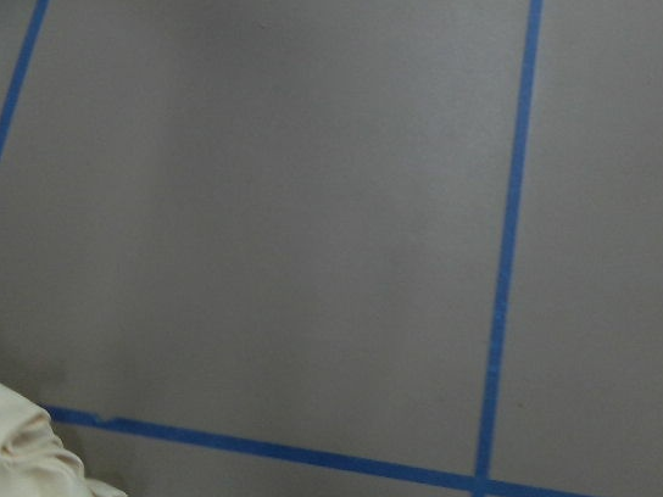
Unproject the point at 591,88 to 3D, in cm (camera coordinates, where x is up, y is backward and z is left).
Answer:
(12.5, -43.7, -20.2)

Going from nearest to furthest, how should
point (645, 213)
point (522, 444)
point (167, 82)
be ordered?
point (522, 444) → point (645, 213) → point (167, 82)

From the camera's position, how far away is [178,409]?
0.39 metres

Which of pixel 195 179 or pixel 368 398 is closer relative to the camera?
pixel 368 398

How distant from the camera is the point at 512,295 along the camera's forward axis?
1.331 feet

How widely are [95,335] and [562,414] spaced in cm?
33.2

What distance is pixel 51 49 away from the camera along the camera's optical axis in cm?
45.4

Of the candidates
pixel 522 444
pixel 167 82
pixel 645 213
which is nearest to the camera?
pixel 522 444

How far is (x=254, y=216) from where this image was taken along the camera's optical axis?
16.60 inches

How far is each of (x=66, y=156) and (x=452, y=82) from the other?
305 millimetres

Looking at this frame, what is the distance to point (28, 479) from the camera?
381 millimetres

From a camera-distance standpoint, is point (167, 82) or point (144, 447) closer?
point (144, 447)

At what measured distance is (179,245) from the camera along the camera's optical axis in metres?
0.42

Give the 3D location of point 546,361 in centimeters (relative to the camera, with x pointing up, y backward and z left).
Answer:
(-7.9, -39.6, -15.1)

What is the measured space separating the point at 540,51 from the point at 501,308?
0.681ft

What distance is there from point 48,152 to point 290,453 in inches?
11.47

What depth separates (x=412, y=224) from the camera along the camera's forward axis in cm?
41.8

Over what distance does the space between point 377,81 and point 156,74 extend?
17.5cm

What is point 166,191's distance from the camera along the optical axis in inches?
16.78

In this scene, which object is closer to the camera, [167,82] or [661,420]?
[661,420]

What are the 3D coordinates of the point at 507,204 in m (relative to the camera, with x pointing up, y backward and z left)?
(0.033, -0.419, -0.131)

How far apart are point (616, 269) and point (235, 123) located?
0.30 metres

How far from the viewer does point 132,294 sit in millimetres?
410
